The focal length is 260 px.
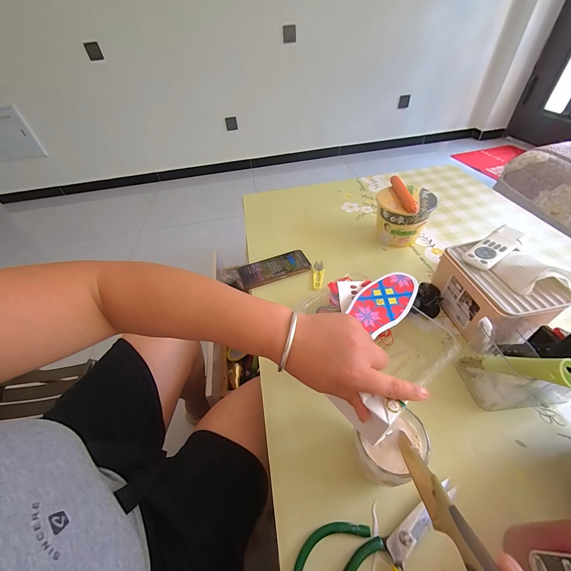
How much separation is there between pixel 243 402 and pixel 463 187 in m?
0.895

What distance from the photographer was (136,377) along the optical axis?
494 mm

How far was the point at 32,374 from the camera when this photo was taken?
2.391 feet

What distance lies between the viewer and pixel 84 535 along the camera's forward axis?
0.779 feet

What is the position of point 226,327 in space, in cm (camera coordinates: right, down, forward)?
(-5.9, 4.2, 26.7)

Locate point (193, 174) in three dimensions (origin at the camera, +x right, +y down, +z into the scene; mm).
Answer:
(-758, -915, 2181)

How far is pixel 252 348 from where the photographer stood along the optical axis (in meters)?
0.270

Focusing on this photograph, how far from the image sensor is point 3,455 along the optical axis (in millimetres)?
227

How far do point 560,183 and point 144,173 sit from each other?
8.204ft

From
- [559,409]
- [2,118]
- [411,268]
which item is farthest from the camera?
[2,118]

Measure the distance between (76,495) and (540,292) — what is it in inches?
25.03

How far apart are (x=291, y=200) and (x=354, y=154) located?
1.952 m

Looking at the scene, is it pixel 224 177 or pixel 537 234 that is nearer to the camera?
pixel 537 234

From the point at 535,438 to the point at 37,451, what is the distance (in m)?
0.588

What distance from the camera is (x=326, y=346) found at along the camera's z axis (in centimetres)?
25.0

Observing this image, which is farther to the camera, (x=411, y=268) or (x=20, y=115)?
(x=20, y=115)

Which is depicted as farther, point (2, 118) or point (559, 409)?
point (2, 118)

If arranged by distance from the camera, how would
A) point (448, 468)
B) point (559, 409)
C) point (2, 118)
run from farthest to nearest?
point (2, 118), point (559, 409), point (448, 468)

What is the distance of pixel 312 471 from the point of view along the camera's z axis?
0.357 meters

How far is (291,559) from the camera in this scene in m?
0.297

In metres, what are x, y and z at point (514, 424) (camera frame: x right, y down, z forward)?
(0.322, 0.195, 0.372)

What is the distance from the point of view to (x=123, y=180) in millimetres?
2141

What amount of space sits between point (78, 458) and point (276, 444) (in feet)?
0.769
